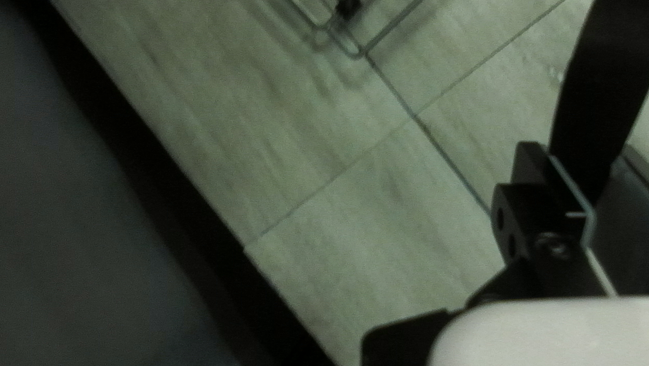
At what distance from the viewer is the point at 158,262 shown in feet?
1.311

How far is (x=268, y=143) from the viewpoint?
1.344 feet

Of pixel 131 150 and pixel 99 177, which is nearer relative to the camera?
pixel 99 177

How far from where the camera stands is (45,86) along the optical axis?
403 millimetres

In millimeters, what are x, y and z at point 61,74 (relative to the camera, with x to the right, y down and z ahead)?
(-204, -85, 429)

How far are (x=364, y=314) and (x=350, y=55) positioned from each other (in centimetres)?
19.2

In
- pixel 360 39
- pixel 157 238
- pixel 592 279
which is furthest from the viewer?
pixel 157 238

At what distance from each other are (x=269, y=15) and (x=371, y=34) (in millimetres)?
79

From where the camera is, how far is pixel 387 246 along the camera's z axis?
0.394 metres

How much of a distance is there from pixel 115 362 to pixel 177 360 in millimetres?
51

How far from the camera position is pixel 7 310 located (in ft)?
0.930

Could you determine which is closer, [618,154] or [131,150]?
[618,154]

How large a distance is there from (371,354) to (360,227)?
11.81 inches

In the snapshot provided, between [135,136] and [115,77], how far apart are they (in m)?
0.049

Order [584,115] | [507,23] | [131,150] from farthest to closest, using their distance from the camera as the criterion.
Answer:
[131,150] → [507,23] → [584,115]

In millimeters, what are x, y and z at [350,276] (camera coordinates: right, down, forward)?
(20, 70, 402)

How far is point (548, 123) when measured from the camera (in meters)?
0.361

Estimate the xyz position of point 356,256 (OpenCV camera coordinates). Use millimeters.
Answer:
(25, 56, 400)

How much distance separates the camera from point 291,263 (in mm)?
413

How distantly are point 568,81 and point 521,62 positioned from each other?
0.250m

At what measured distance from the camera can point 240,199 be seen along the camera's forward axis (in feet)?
1.374

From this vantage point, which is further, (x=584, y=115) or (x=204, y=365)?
(x=204, y=365)

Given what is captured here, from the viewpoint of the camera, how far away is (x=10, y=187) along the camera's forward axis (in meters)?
0.317
